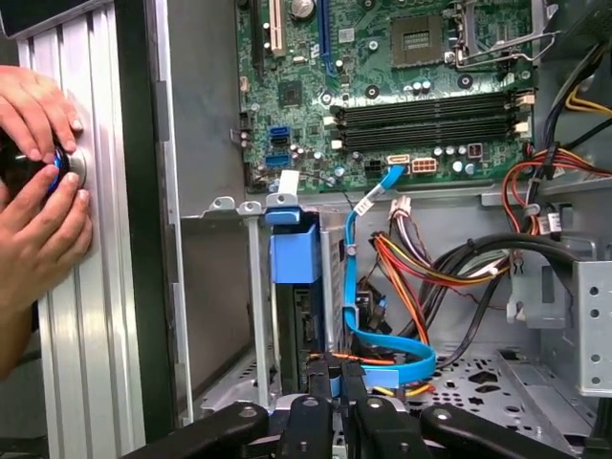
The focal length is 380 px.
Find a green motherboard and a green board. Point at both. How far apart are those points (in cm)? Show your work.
Green motherboard: pixel (358, 86), depth ≈ 33.0 cm
Green board: pixel (361, 35), depth ≈ 32.8 cm
Gap across the image ≈ 4.4 cm
Depth gap = 33.0 - 32.8 = 0.2 cm
Straight-line distance = sqrt(gap across the image^2 + depth gap^2) = sqrt(4.4^2 + 0.2^2) = 4.4 cm
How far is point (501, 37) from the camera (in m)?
0.302
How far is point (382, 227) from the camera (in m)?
0.341
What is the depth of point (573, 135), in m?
0.302
